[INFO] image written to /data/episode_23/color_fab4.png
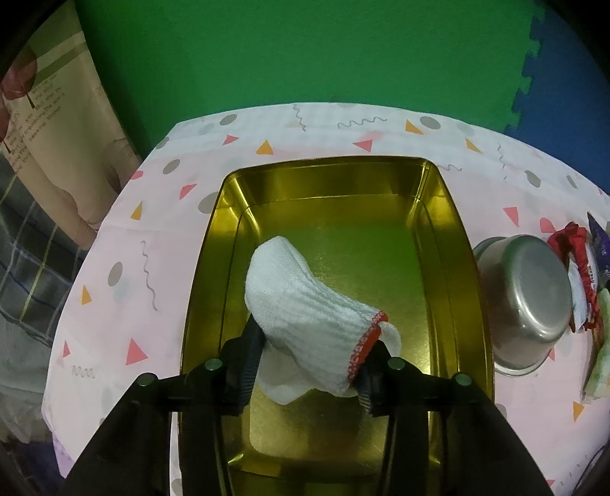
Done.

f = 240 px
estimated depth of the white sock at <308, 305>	98 millimeters
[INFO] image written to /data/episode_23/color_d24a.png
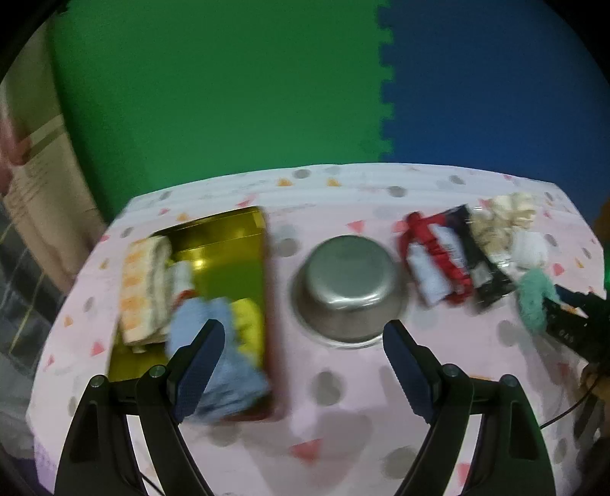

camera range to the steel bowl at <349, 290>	197 millimeters
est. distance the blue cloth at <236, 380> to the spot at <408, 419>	143 millimeters
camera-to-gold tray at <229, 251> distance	304 millimeters
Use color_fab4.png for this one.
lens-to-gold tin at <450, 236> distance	142 millimeters
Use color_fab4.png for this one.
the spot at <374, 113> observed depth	275 millimeters
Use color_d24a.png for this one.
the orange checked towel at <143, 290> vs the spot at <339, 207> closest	the orange checked towel at <143, 290>
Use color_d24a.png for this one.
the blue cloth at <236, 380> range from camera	135 millimeters
